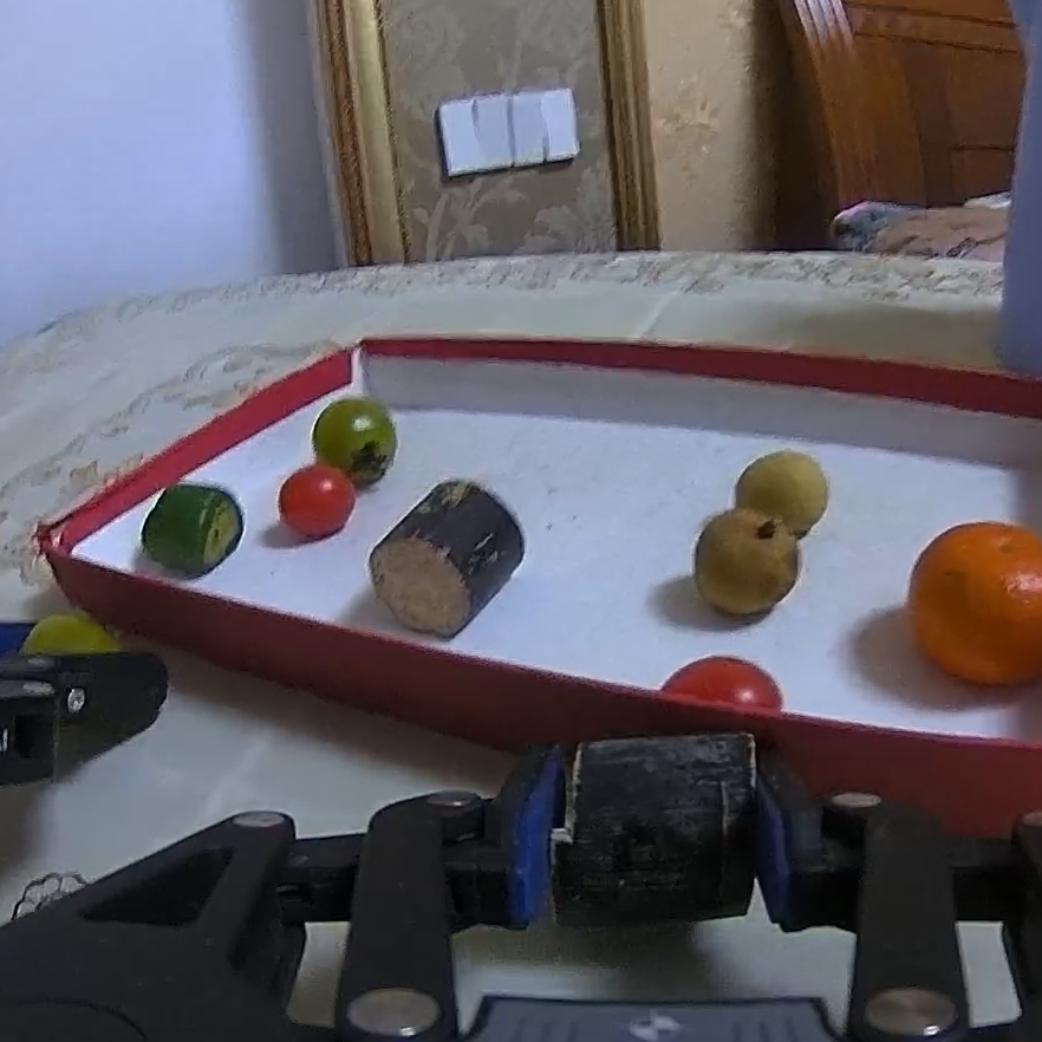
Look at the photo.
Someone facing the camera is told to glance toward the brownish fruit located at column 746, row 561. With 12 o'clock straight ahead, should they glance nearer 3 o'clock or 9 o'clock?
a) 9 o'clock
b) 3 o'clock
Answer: a) 9 o'clock
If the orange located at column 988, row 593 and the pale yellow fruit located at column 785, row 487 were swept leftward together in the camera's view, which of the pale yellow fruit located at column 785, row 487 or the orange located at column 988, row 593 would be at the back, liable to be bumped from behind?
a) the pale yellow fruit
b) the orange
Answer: b) the orange
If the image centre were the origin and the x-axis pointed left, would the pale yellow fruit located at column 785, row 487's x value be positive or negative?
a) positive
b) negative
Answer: b) negative
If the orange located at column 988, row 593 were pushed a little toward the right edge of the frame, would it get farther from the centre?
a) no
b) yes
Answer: b) yes
